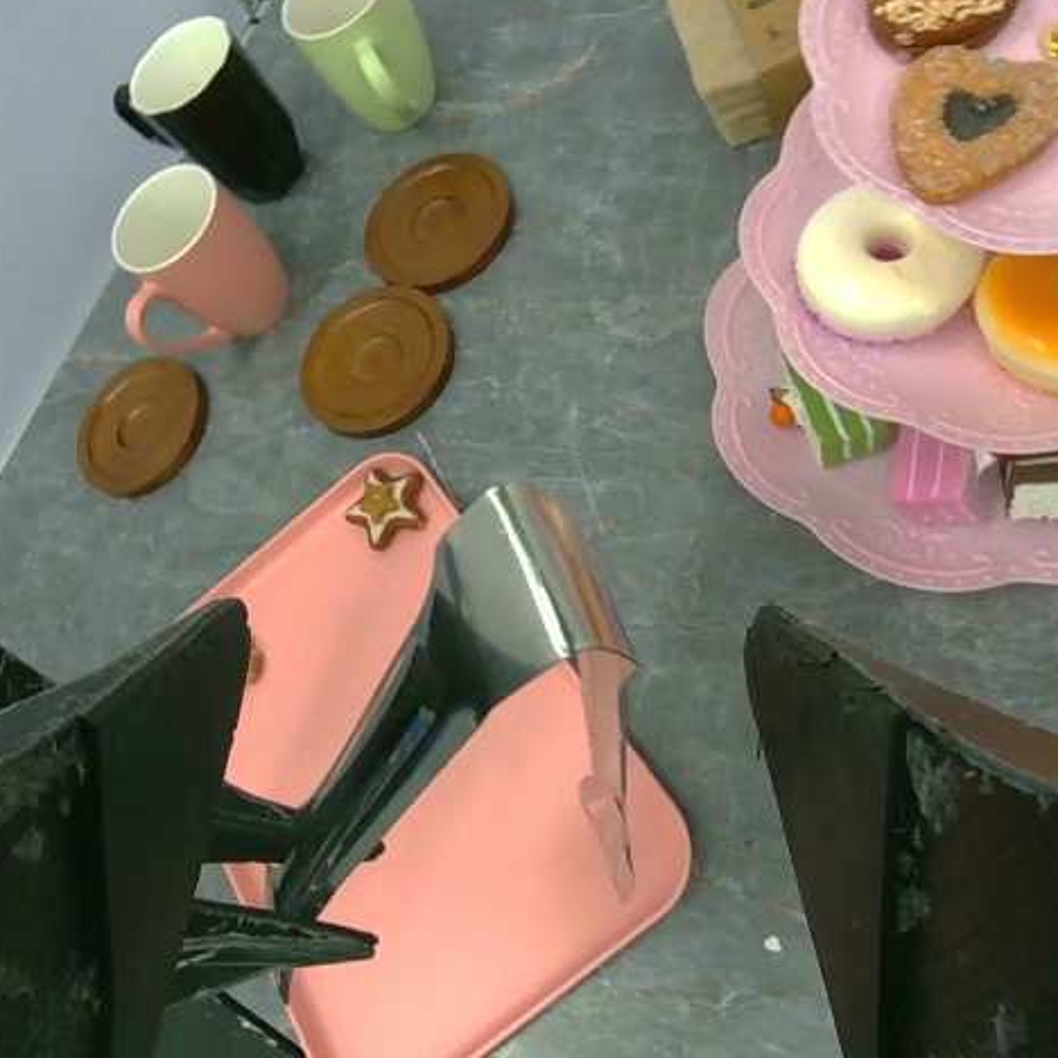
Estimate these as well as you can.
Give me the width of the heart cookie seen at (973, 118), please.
44 mm.
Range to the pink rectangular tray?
437 mm.
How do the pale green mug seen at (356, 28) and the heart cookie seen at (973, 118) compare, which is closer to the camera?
The heart cookie.
